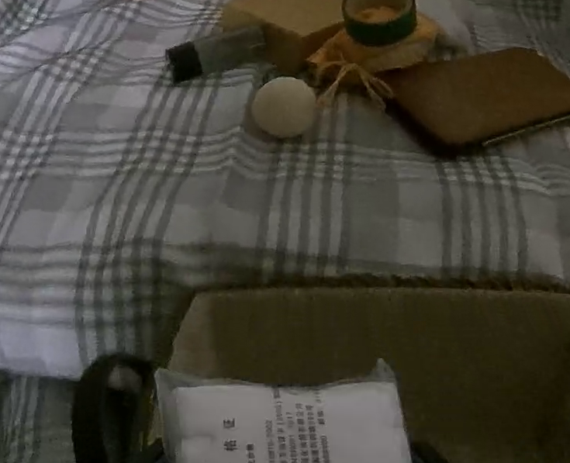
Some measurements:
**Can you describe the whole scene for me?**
A rumpled grey and white plaid cloth has several objects on it, including a pale round ball, a clear tube with a dark end, a tied pouch and a flat brown case. In front of them is a cardboard box, with a white printed packet in clear wrapping at the bottom of the view. The lighting is dim.

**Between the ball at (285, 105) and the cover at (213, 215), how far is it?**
approx 8.8 cm

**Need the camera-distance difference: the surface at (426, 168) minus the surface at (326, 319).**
The surface at (426, 168) sits 4.6 cm further back.

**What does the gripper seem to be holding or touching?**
A white packet with printed text

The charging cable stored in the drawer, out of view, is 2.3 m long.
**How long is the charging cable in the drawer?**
2.3 m

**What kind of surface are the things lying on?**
A plaid cloth, like bedding

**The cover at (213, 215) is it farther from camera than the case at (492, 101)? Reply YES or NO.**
NO

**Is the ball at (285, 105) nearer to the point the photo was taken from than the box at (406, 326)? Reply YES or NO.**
NO

